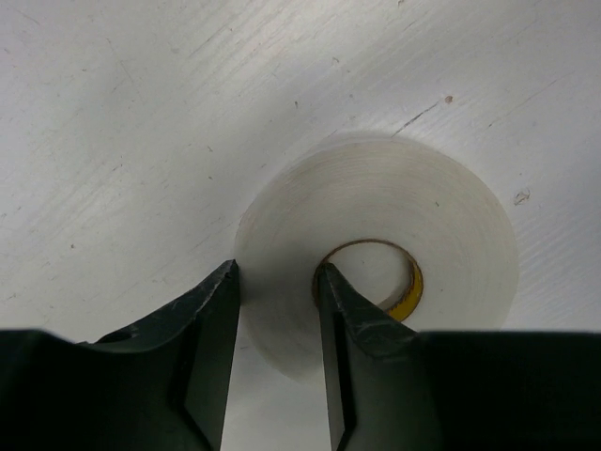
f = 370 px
1. What's the depth to the point at (x=481, y=109)?
Its depth is about 127 millimetres.
2. Work out how far the point at (x=504, y=159) is from the camera's viewpoint.
That's 133 millimetres.
3. Work out how far the point at (x=152, y=133) is from the camera's viewpoint.
130 millimetres or so.
4. The point at (x=558, y=259) to the point at (x=76, y=125), how far?
191 millimetres or so.
5. Does the point at (x=214, y=352) appear closer to the camera than the point at (x=269, y=221) in this picture?
yes
6. What's the depth of the point at (x=76, y=125) in this frame?
Roughly 128 millimetres from the viewpoint.
7. From this vantage point, how far off is the point at (x=558, y=259)?
Roughly 148 millimetres.
8. Work out how far the point at (x=269, y=221) is from the point at (x=152, y=133).
They're about 52 millimetres apart.
